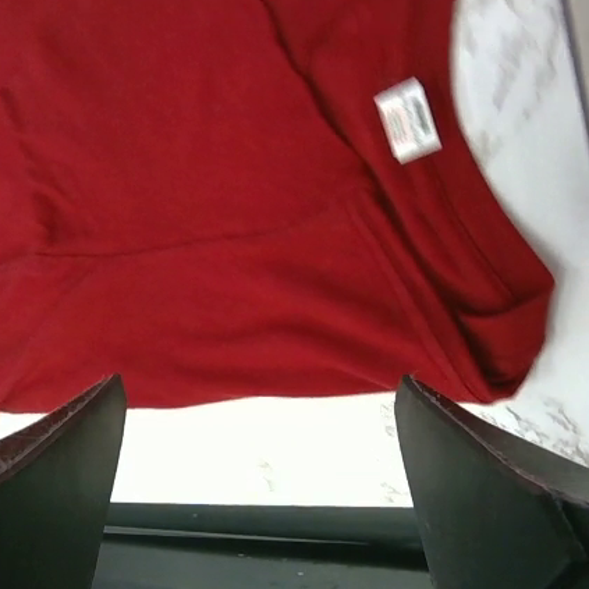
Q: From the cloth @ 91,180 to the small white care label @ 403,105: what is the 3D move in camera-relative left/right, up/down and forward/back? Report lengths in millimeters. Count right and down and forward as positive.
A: (159, -5, -103)
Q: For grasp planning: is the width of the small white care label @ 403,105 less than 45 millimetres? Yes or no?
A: yes
